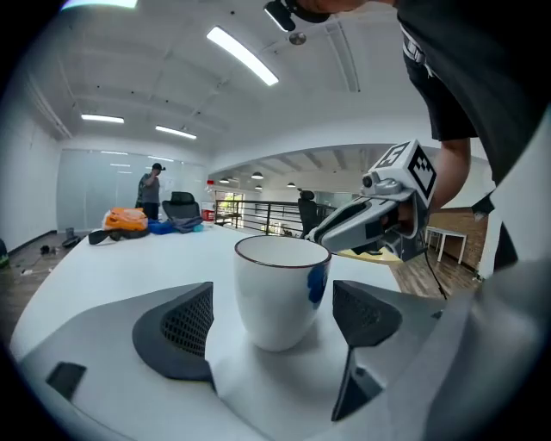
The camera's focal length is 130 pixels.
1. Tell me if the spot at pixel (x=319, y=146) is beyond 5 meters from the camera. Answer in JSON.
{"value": false}
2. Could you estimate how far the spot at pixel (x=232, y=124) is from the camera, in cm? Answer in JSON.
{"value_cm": 378.3}
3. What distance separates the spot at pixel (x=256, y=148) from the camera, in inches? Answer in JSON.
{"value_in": 129.6}
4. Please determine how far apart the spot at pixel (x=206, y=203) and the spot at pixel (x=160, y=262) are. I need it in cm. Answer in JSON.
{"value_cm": 36.9}
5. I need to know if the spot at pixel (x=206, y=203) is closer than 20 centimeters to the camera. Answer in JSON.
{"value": false}
